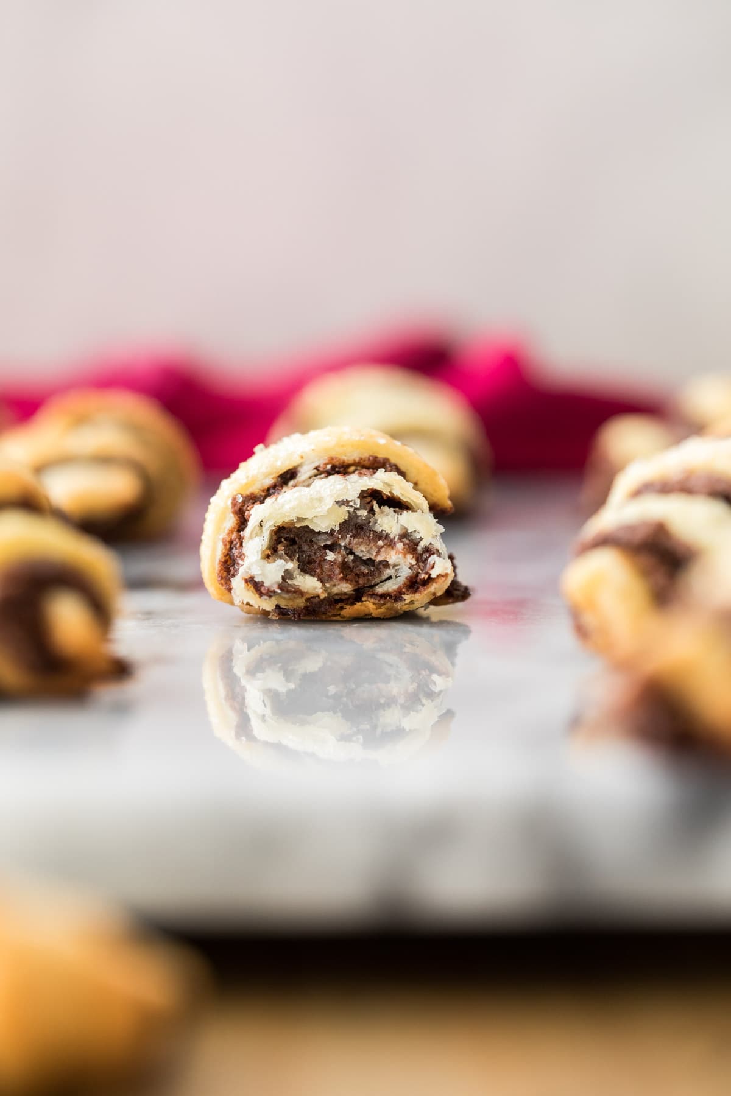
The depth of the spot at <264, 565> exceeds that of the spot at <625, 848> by 8 cm.
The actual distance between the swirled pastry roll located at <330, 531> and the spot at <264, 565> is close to 1 cm.
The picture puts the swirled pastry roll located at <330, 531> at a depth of 27 cm.
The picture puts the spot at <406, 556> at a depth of 27 cm.
